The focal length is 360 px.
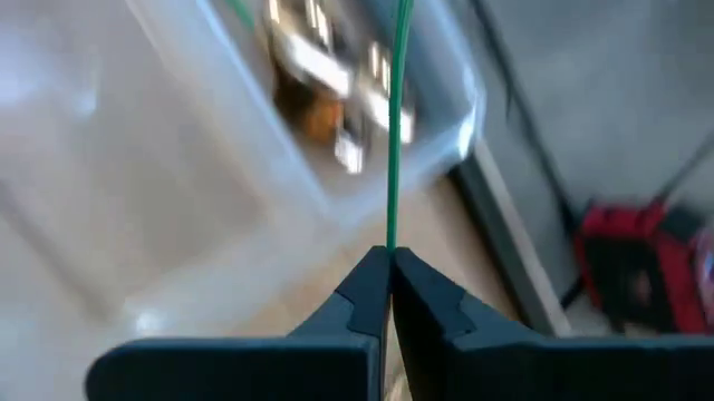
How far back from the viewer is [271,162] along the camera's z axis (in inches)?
8.02

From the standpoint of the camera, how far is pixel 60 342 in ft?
0.554

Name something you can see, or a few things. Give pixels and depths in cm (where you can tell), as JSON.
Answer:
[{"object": "blurred tray", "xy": [167, 178], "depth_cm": 18.4}, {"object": "thin green handle", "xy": [394, 134]}]

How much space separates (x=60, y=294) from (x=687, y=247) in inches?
61.44

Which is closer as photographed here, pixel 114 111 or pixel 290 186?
pixel 114 111

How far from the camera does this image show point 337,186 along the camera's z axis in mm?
222

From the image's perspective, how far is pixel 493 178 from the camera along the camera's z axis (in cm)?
27.2

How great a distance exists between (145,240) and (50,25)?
105 mm

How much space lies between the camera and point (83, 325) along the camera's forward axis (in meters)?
0.172

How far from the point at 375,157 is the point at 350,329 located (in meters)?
0.174

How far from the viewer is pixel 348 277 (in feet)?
0.270

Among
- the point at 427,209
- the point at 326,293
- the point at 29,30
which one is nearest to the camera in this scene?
the point at 29,30

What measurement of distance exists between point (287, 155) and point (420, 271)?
139mm

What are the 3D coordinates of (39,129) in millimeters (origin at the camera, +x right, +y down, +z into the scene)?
(-141, -32, 162)

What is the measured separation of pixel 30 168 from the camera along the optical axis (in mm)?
161

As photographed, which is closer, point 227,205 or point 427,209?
point 227,205

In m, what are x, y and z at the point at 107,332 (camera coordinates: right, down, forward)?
(-0.120, 0.064, 0.177)

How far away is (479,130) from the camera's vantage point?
0.643 ft
